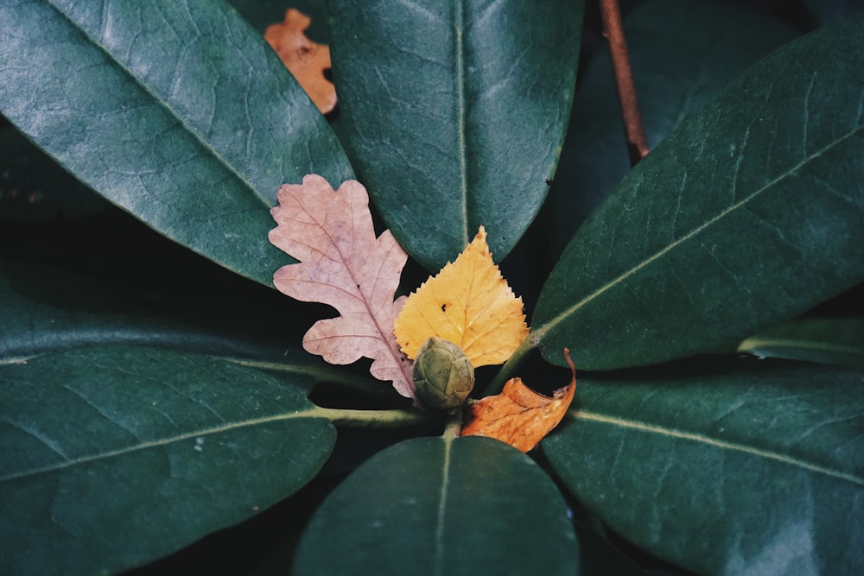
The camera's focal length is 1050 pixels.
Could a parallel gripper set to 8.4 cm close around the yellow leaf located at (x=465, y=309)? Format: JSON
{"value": true}
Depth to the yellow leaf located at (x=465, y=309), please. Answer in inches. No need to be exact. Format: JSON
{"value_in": 12}
